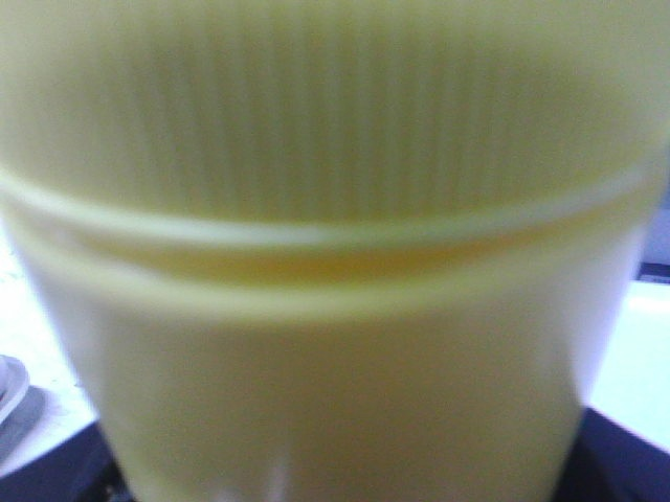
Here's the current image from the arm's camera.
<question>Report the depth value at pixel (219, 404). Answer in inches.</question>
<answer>3.1 inches</answer>
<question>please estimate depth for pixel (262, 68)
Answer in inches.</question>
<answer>5.5 inches</answer>
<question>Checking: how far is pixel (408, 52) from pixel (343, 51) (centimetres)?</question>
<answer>2.9 centimetres</answer>
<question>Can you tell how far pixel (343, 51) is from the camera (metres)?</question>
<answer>0.218 metres</answer>
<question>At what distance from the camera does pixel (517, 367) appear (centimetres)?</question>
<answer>8.4 centimetres</answer>
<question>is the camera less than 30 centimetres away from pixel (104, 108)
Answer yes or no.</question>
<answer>Yes</answer>
